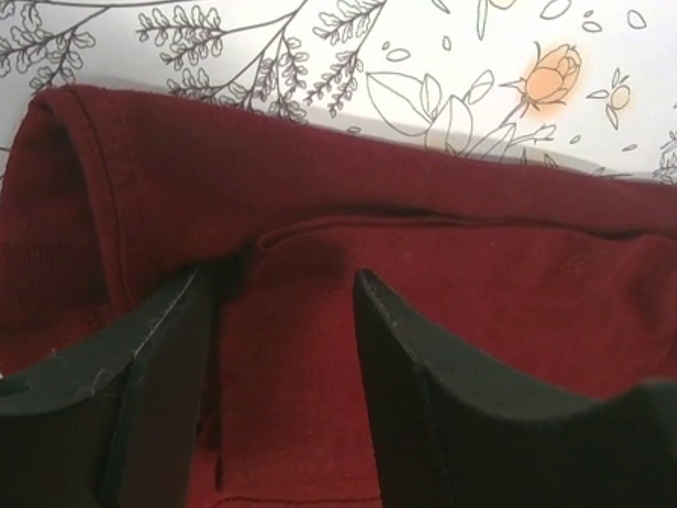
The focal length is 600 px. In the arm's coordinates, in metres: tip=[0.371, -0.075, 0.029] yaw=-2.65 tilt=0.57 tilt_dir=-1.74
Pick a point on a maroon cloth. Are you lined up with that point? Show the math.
Maroon cloth: at (556, 269)
Going straight down, the gripper lands at: (274, 274)
Error right in the image ≈ 0.097 m
Error up in the image ≈ -0.019 m
Image right, in the arm's axes = (cos(yaw), sin(yaw)) = (cos(-2.65), sin(-2.65)) = (-0.882, -0.472)
Image up, in the arm's axes = (-sin(yaw), cos(yaw)) = (0.472, -0.882)
Move = error right · image right + error up · image up = 0.097 · (-0.882, -0.472) + (-0.019) · (0.472, -0.882) = (-0.095, -0.029) m
New position = tip + move = (0.371, -0.075) + (-0.095, -0.029) = (0.276, -0.104) m
Distance to move = √((-0.095)² + (-0.029)²) = 0.099 m
Lined up (within 0.02 m)? 0.099 ≥ 0.02, so no
